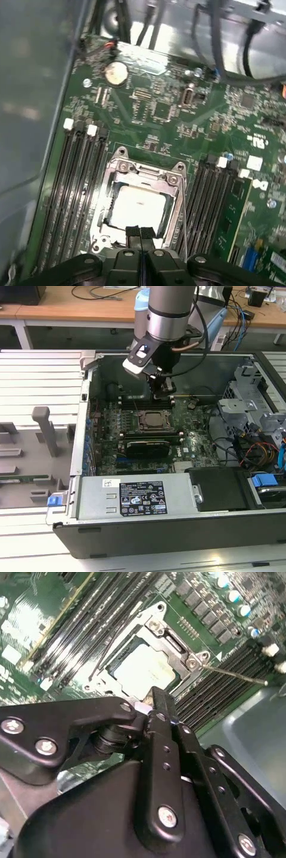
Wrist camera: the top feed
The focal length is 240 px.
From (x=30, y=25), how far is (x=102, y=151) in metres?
0.120

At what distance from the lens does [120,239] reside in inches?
8.63

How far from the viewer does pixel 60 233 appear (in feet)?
0.723

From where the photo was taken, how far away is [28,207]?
20.6 cm

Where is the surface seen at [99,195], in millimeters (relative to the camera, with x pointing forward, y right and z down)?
(220, -40, 49)

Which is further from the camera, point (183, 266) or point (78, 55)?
point (78, 55)

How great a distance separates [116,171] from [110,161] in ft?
0.034

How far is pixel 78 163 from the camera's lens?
0.714 ft

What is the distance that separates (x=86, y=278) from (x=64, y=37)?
16.7 centimetres

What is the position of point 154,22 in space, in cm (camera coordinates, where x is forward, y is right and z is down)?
(23.6, 1.1, -11.9)

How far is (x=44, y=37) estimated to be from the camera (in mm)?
147

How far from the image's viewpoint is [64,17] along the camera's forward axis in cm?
17.1

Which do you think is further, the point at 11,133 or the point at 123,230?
the point at 123,230

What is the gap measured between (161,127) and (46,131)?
0.103 m

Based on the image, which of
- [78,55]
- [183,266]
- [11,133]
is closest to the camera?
[183,266]

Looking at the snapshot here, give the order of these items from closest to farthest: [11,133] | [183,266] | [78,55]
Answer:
1. [183,266]
2. [11,133]
3. [78,55]

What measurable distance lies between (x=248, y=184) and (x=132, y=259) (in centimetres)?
13.3

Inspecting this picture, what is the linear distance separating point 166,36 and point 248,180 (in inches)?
6.06

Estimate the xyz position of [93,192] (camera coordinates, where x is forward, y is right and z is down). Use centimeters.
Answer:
(22.0, -4.6, 4.6)

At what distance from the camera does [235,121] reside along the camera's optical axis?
23.0cm

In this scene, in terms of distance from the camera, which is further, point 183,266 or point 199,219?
point 199,219

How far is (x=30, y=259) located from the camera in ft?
0.719

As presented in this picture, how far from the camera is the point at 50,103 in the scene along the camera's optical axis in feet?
0.629
